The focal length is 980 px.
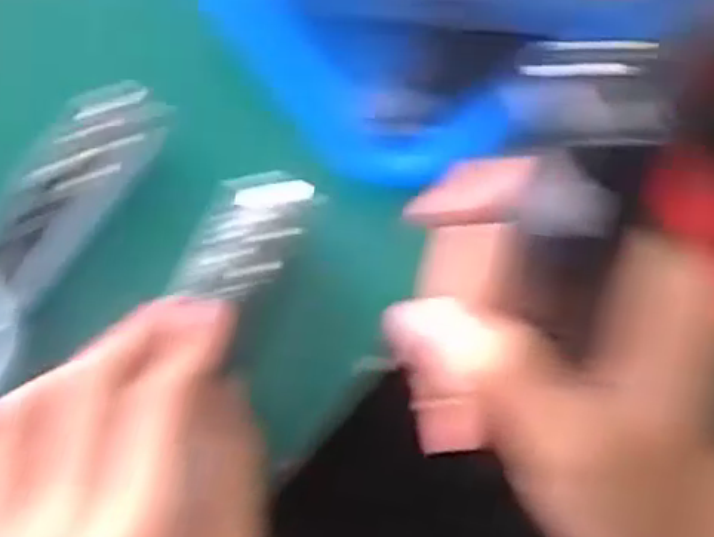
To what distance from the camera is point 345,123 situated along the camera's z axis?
409mm

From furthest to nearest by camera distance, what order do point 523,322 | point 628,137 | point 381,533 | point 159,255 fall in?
point 381,533 > point 159,255 > point 523,322 > point 628,137

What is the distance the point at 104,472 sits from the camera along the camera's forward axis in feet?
1.025

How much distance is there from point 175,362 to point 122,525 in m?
0.061

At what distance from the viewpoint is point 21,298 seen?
0.363 metres

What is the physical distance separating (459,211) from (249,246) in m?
0.105

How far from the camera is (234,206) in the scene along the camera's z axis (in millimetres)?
382

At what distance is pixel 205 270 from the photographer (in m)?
0.369

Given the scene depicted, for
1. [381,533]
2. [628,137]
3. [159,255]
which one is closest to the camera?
[628,137]

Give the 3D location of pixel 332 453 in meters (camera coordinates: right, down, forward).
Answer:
(-0.013, 0.091, 0.494)

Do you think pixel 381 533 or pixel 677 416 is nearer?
pixel 677 416

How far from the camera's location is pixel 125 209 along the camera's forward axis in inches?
15.10

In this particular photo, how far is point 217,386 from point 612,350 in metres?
0.134

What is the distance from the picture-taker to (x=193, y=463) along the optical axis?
0.320 m

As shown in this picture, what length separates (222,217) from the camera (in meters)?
0.382

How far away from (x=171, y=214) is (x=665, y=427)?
0.195 metres

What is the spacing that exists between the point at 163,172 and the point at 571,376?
18.4 cm

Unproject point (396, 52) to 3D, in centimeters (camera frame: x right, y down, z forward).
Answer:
(1.6, -9.3, 41.7)

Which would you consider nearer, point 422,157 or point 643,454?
point 643,454

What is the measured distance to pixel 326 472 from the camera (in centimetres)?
49.3

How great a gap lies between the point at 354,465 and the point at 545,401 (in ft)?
0.730

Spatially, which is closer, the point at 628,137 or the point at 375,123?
the point at 628,137

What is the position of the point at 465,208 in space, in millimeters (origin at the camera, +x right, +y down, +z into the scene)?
(33, -19, 304)
